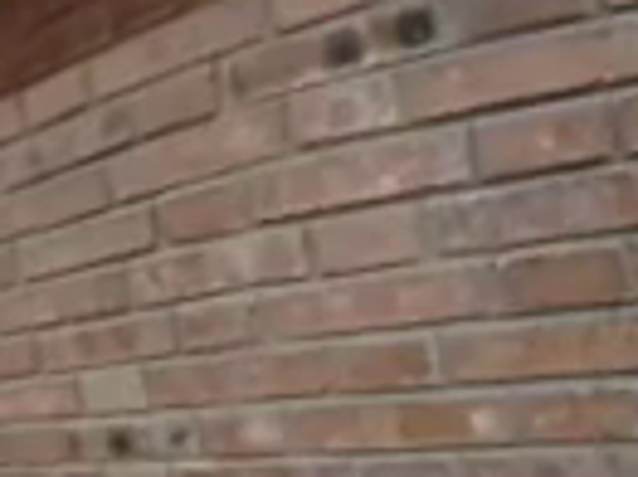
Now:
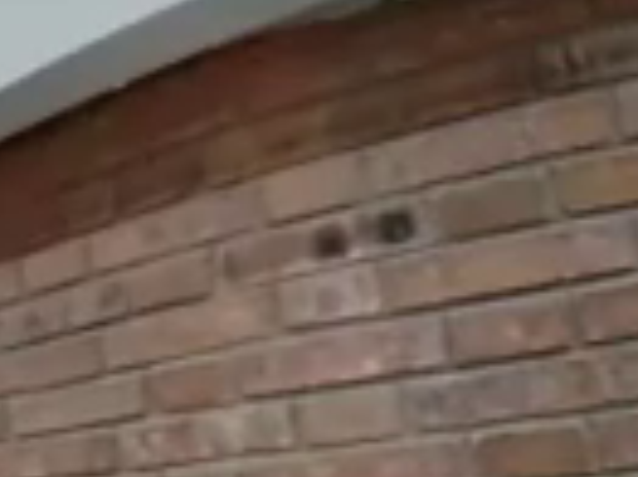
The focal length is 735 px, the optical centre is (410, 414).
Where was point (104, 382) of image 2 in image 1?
[112, 215]
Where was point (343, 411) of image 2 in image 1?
[359, 234]
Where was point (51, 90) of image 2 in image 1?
out of view
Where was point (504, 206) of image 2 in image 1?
[535, 1]
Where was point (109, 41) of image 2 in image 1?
out of view
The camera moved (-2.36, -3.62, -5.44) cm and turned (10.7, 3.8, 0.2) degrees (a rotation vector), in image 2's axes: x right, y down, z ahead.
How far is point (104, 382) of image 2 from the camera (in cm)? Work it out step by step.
Match in image 1: (112, 215)
Lens distortion: too large to triangulate
Depth ~ 83.4 cm
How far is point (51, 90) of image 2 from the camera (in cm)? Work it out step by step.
Match in image 1: out of view, so can't triangulate
Depth ~ 70.8 cm
